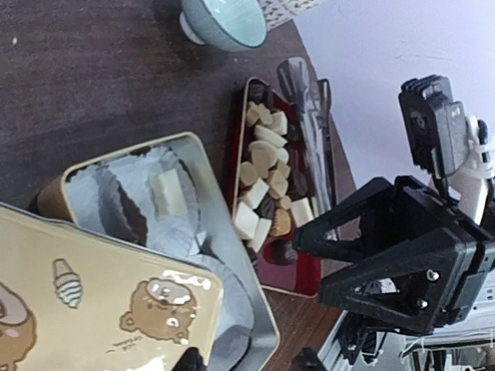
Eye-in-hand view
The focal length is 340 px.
Question: From the camera's view, which way, right or left, would the lid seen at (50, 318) need to slide to meet the gripper?
Answer: right

Question: If the gripper moves left in the camera's view, relative to the lid is it heading toward it or away from it?
Answer: toward it

